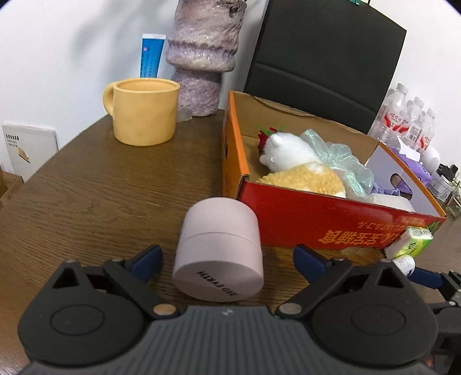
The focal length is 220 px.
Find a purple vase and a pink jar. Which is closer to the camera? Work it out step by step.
Purple vase: at (202, 57), depth: about 29.8 cm
Pink jar: at (220, 247), depth: about 10.6 cm
Compare the depths: 10.6 < 29.8
Closer to the camera: pink jar
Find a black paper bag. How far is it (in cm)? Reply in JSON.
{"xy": [322, 63], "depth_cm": 28.7}
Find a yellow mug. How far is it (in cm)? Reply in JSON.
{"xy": [144, 110], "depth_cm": 23.6}
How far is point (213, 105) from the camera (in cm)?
39.0
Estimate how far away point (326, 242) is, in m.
0.187
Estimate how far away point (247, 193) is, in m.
0.140
